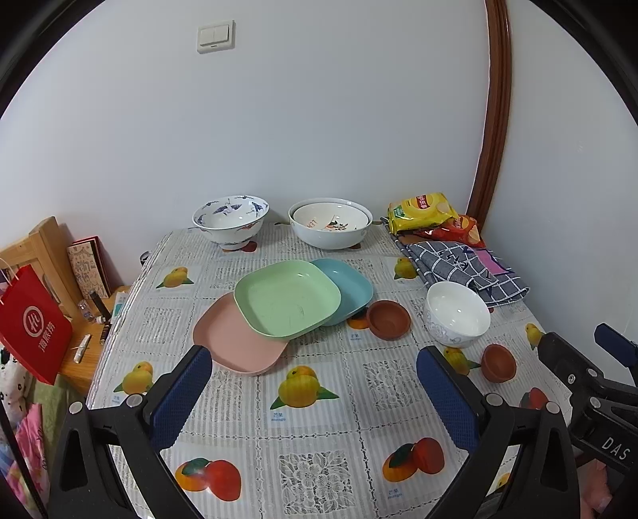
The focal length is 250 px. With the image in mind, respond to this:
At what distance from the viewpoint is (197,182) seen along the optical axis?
0.560 m

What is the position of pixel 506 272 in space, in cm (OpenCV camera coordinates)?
(45.8, -1.3, 45.8)

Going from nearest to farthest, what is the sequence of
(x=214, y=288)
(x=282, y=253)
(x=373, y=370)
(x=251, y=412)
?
1. (x=251, y=412)
2. (x=373, y=370)
3. (x=214, y=288)
4. (x=282, y=253)

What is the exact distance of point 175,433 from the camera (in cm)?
6.6

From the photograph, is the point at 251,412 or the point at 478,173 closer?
the point at 251,412

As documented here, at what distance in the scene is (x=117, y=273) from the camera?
0.662m

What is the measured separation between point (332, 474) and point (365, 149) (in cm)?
68.0

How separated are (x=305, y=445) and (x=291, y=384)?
8.7 cm

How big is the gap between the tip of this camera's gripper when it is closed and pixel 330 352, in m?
0.230

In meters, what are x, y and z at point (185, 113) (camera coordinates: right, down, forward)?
(-0.320, -0.404, 0.442)

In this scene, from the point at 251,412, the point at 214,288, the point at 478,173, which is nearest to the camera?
the point at 251,412

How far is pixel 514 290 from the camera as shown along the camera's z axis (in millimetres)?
410

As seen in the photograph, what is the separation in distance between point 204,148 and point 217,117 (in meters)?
0.086

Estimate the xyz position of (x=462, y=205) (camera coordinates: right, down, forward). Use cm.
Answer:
(51.0, -25.2, 71.0)

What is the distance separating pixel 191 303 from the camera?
0.405m

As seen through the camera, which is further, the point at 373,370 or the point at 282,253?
the point at 282,253

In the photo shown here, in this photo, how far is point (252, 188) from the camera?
600mm

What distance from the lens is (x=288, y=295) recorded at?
38.5 cm

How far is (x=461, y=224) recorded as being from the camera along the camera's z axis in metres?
0.571

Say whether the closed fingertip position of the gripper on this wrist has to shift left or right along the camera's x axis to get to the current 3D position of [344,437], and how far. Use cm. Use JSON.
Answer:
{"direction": "right", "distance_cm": 3.5}

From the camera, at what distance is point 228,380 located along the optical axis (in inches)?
11.81

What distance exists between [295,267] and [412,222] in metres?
0.345

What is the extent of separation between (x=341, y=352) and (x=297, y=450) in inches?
6.25

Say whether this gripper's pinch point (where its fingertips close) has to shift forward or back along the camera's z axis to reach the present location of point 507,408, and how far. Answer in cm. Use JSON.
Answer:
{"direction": "back", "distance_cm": 7.5}

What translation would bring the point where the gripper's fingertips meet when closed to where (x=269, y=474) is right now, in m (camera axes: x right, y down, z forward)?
(-0.051, 0.186, 0.076)

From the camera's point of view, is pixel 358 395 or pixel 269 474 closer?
pixel 269 474

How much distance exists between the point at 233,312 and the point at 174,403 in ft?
1.046
